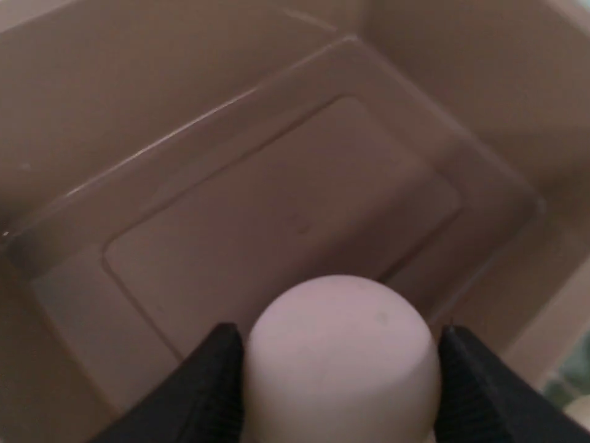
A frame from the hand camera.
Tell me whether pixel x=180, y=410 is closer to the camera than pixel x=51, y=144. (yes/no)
yes
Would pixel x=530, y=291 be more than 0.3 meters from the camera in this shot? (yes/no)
no
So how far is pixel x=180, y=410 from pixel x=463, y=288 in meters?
approx 0.220 meters
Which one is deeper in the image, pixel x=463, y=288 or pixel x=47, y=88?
Pixel x=463, y=288 is the more distant one.
